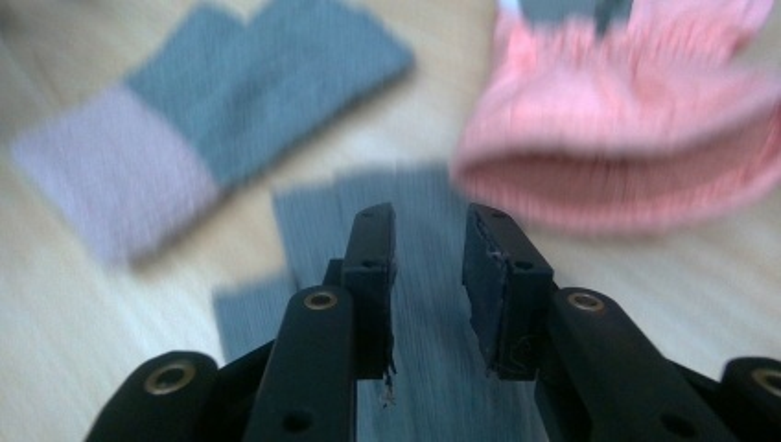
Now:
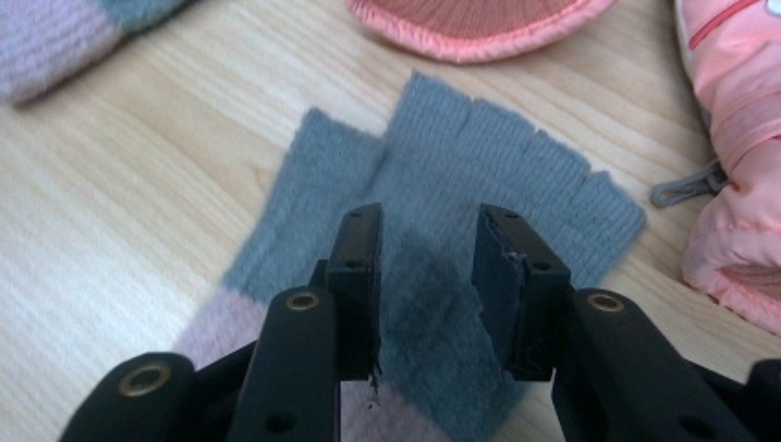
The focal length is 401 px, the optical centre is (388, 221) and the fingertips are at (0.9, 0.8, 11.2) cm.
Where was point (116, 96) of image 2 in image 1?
[217, 252]
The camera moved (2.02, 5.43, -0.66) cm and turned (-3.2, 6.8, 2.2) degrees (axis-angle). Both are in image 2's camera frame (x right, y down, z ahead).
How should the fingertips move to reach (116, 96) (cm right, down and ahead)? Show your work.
Same point in image 1: (217, 252)
Lens distortion: small
With the camera's turn undone = (217, 252) rotated by (3.2, -6.8, -2.2) degrees = (159, 239)
Parallax in y = 239 - 96 = 143 px
Pixels from centre = 239 - 221 = 18 px
Depth = (focal length · move down - pixels from centre · move ahead) / parallax = (401 · 5.43 - 18 · (-0.66)) / 143 = (2177.43 - (-11.88)) / 143 = 2189.31 / 143 = 15.3 cm
Right of the camera = (x - centre x) · depth / focal length = (116 - 388) · 15.3 / 401 = -10.4 cm
Down from the camera = (y - centre y) · depth / focal length = (96 - 221) · 15.3 / 401 = -4.8 cm
From the fingertips = (right, down, depth) - fingertips = (-10.4, -4.8, 15.3) - (0.9, 0.8, 11.2) = (-11.3, -5.6, 4.1) cm
Is that point where the fingertips would close? no
